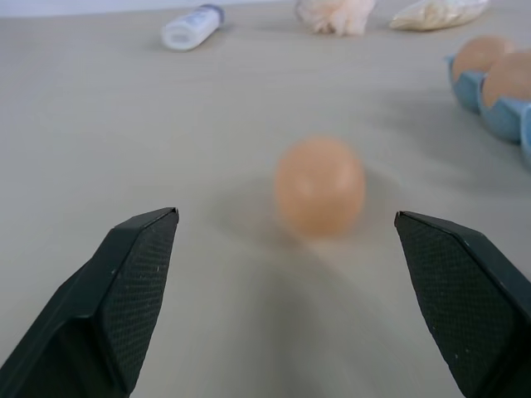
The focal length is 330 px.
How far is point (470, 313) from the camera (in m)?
0.07
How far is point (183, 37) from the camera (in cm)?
41.4
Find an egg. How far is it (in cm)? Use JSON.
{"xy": [319, 186], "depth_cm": 14.1}
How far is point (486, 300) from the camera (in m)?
0.06
